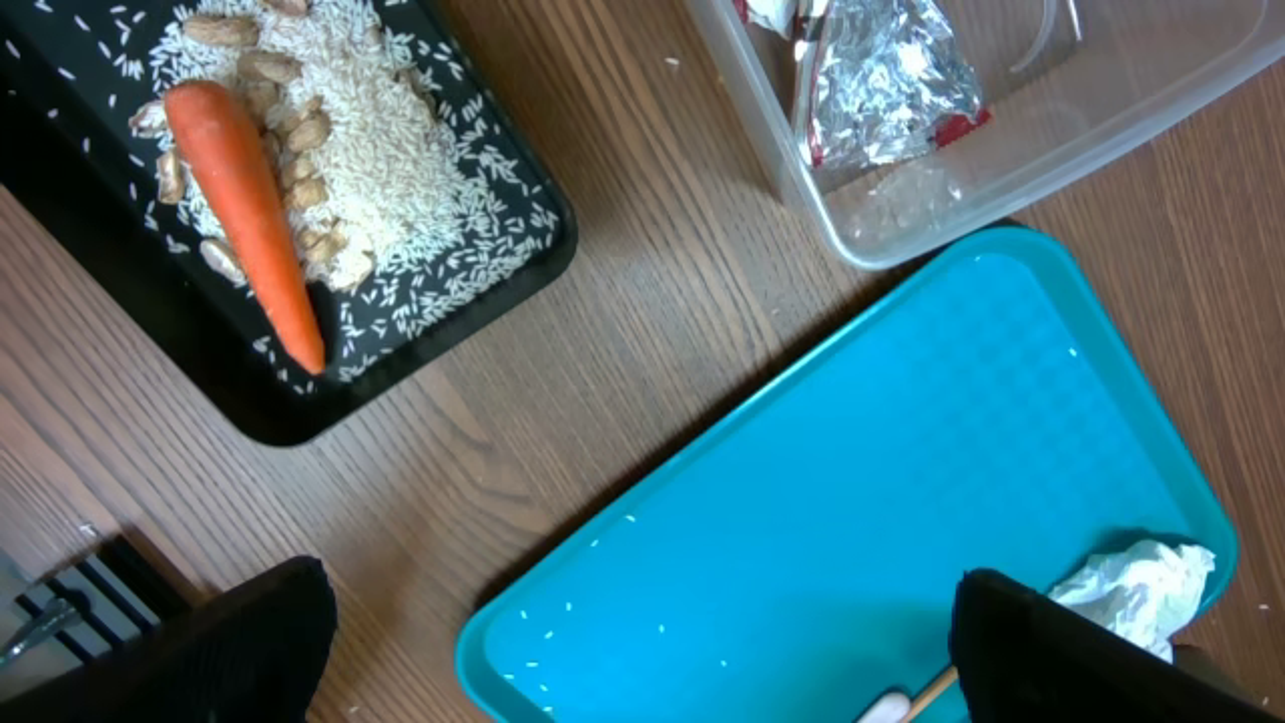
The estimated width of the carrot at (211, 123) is 1in.
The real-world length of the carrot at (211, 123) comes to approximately 5in.
